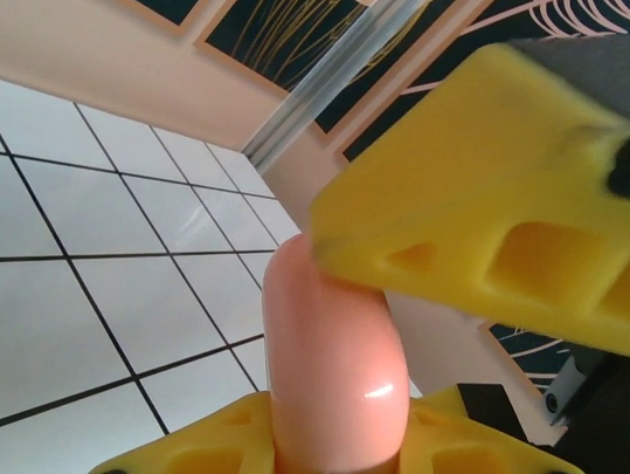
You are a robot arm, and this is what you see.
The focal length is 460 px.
> What is the depth value of the surface at <291, 164>?
Approximately 0.788m.
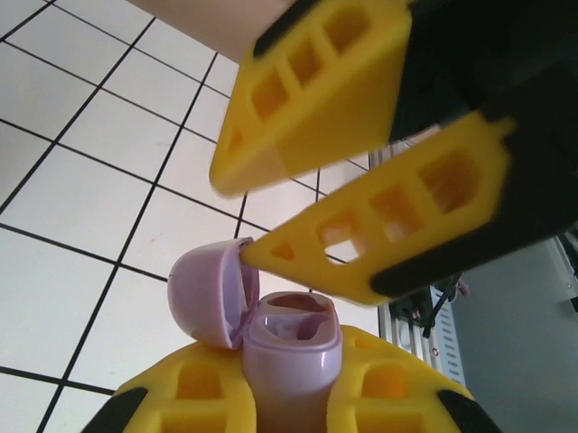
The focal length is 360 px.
> What is the depth value of the surface at <280, 367>?
Approximately 0.064m.
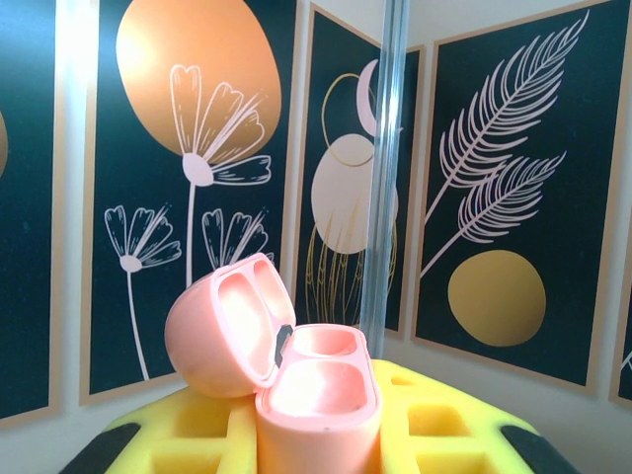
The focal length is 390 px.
> What is the depth value of the surface at <375, 77>?
Approximately 0.851m.
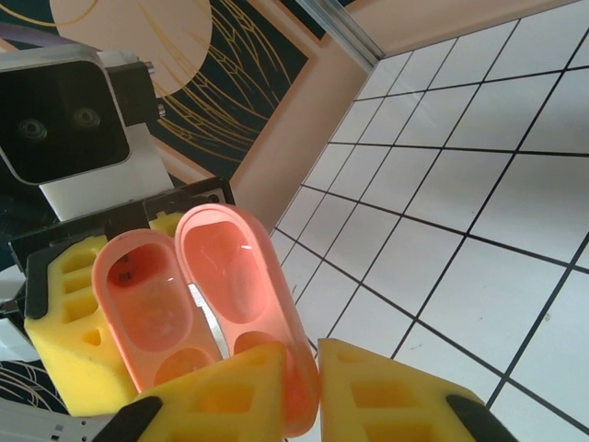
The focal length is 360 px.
> What is the depth value of the surface at <216, 237>?
Approximately 0.089m.
